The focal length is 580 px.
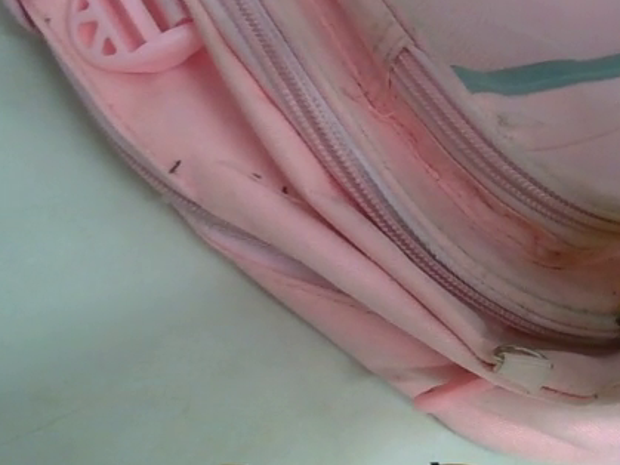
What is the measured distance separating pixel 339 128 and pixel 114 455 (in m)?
0.097

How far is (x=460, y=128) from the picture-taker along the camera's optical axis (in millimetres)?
148

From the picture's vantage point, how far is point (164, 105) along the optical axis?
0.162 meters

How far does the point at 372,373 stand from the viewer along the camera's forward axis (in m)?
0.177

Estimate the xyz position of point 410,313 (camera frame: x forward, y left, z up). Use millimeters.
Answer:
(142, -25, -20)

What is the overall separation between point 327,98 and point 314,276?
4.7 cm

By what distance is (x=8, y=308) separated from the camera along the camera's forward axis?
146 millimetres

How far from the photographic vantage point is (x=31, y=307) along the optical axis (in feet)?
0.488

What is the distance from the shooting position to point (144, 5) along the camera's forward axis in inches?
6.36

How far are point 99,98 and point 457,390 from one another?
12.7cm

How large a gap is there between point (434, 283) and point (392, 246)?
0.014 metres

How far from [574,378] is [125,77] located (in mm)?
142

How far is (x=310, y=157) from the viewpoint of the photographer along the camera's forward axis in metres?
0.148

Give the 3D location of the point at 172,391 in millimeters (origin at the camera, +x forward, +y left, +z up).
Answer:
(152, 36, -42)

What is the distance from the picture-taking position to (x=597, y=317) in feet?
0.494

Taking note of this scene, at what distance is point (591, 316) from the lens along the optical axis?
5.91 inches

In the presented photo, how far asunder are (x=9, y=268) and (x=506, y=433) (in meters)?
0.146

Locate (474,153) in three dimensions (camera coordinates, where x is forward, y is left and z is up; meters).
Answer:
(0.148, -0.042, 0.020)
